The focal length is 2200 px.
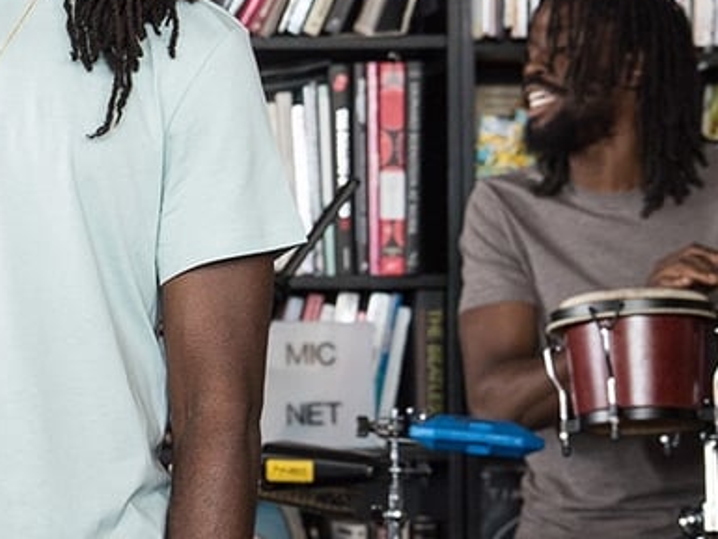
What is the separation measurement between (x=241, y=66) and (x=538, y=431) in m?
1.56

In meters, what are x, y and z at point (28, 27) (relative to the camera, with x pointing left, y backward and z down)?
(0.27, -1.79, -0.20)

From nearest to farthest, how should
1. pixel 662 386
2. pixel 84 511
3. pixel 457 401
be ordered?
pixel 84 511, pixel 662 386, pixel 457 401

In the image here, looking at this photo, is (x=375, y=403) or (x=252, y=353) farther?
(x=375, y=403)

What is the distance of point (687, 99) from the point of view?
3.41 m

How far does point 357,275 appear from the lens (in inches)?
155

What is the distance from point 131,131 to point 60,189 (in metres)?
0.08

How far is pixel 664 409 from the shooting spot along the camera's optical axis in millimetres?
3003

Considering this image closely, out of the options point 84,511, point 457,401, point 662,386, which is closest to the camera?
point 84,511

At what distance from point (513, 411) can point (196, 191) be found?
1.53 m

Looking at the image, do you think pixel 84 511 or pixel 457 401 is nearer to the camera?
pixel 84 511

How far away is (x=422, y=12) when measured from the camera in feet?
13.3

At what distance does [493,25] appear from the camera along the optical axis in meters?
3.94

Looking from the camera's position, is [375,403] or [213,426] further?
[375,403]

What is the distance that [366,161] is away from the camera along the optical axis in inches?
156

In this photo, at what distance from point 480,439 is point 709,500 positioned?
1.02ft

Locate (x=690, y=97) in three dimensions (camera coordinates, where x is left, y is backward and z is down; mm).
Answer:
(-498, -3412, -260)

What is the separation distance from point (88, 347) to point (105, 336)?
0.02 meters

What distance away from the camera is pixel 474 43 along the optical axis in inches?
154

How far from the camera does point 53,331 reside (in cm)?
171

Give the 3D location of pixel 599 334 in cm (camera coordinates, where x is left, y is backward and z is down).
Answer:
(-32, -301, 9)

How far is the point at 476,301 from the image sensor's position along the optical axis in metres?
3.32

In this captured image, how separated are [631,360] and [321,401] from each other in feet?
3.19
